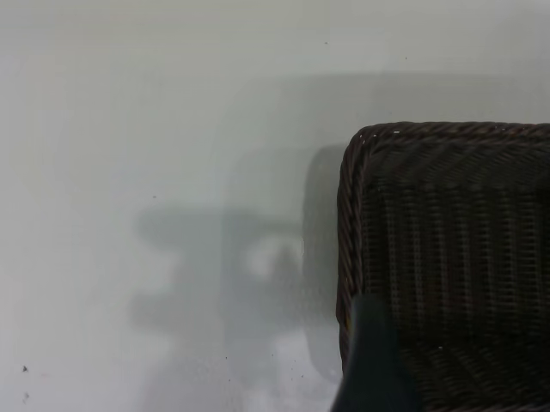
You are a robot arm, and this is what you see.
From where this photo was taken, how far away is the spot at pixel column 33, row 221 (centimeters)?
around 39.0 cm

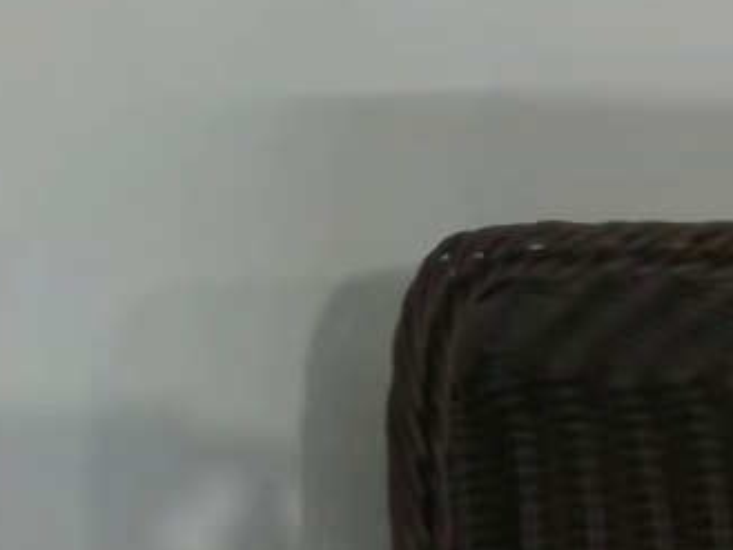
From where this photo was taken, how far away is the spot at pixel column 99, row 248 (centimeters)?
around 40.7 cm

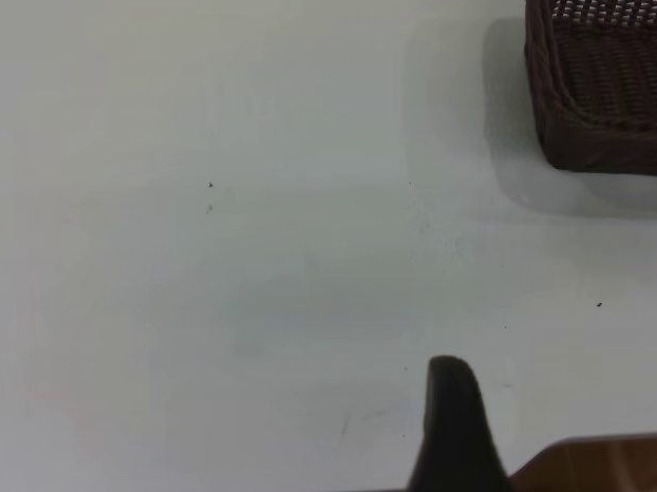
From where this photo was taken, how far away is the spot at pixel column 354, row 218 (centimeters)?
around 35.2 cm

